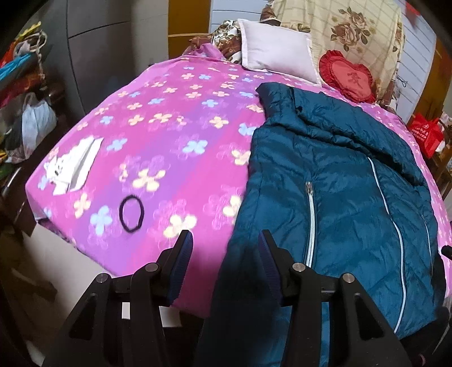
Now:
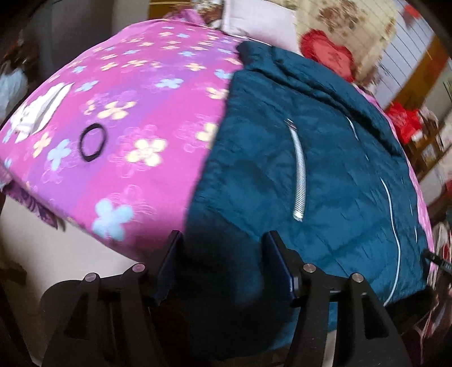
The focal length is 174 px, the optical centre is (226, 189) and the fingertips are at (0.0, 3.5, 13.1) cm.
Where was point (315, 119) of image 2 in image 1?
[333, 175]
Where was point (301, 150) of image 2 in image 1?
[314, 221]
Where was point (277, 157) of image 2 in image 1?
[291, 234]
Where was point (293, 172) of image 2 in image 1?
[303, 249]
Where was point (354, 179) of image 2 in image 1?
[364, 242]
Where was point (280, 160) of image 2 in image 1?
[293, 237]
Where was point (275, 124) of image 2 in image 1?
[292, 196]
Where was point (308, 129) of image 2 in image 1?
[324, 189]
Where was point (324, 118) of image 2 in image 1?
[342, 170]
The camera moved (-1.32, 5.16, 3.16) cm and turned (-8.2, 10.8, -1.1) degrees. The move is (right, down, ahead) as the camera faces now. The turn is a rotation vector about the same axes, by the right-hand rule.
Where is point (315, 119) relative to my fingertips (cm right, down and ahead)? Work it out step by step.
Same point in image 1: (333, 175)
Lens distortion: too large to triangulate
Estimated depth ≈ 21.7 cm
Right of the camera ≈ 13.2 cm
Down from the camera ≈ -10.3 cm
Offset = (right, down, depth) - fingertips = (13.2, -10.3, 21.7) - (0.0, 3.5, 13.1) = (13.2, -13.8, 8.6) cm
Between the fingers? no
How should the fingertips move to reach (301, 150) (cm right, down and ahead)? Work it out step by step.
Same point in image 1: (314, 221)
Lens distortion: too large to triangulate
Estimated depth ≈ 16.2 cm
Right of the camera ≈ 7.7 cm
Down from the camera ≈ -3.9 cm
Offset = (right, down, depth) - fingertips = (7.7, -3.9, 16.2) - (0.0, 3.5, 13.1) = (7.7, -7.4, 3.1) cm
Between the fingers? no
